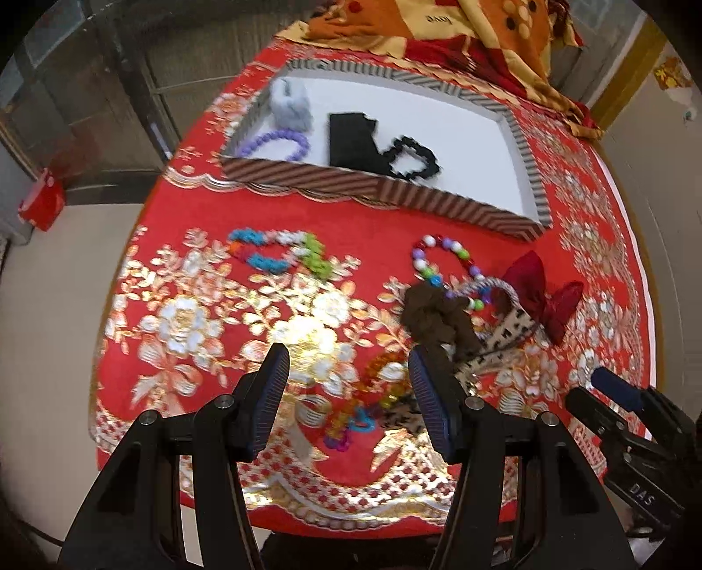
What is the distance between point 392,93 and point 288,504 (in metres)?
0.47

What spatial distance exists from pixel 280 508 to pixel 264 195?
0.879ft

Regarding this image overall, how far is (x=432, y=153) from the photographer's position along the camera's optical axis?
250 mm

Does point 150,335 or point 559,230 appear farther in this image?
point 559,230

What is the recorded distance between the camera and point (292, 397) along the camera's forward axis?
0.596 feet

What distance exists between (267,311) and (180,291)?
81 millimetres

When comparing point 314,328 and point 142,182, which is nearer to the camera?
point 314,328

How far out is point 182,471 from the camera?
0.489 ft

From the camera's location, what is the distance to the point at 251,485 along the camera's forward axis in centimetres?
15.4

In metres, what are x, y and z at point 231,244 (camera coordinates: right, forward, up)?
(-0.096, 0.208, 0.035)

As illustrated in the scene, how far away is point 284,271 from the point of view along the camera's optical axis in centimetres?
20.8

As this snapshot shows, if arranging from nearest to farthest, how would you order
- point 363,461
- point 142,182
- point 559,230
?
point 363,461
point 559,230
point 142,182

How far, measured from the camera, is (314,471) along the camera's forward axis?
163mm

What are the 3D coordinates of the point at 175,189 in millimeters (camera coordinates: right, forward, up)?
(-176, 223, 100)

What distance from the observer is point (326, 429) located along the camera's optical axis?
0.17 meters

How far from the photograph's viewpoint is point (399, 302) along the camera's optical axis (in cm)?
21.0

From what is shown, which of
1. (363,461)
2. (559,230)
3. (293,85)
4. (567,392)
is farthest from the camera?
(559,230)

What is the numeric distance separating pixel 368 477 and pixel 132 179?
1.75 meters

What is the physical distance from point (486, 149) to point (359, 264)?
24.2 cm

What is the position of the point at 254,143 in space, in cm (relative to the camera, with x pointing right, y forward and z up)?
(-9.9, 24.6, 15.3)

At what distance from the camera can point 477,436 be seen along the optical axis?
0.06 meters

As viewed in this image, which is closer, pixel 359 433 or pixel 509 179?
pixel 359 433

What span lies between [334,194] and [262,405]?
202 millimetres
